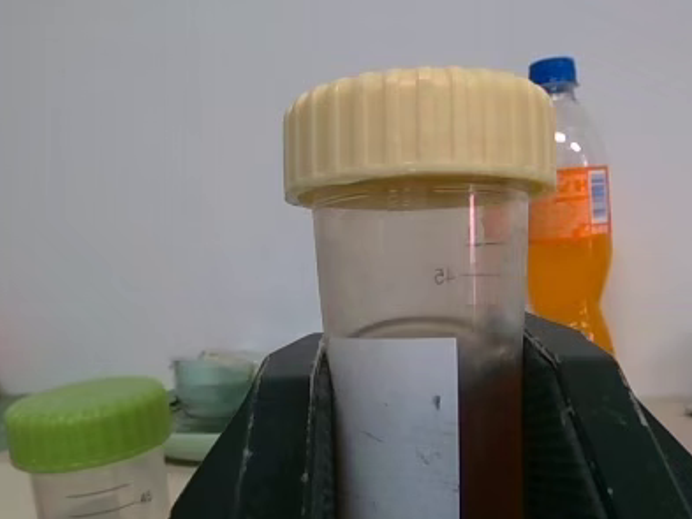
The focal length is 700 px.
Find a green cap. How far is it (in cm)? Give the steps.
Location: (90, 423)
Opposite edges: (7, 441), (168, 408)
Size in pixels = √((168 - 7)² + (441 - 408)²) = 164 px
Physical size ≈ 3.3 cm
Depth = focal length × physical size / size in pixels = 700 × 3.3 / 164 = 14.1 cm
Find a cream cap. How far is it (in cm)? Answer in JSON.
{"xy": [426, 120], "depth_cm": 7.0}
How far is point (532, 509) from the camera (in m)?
0.079
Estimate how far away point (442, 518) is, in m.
0.075
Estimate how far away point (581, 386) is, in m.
0.073
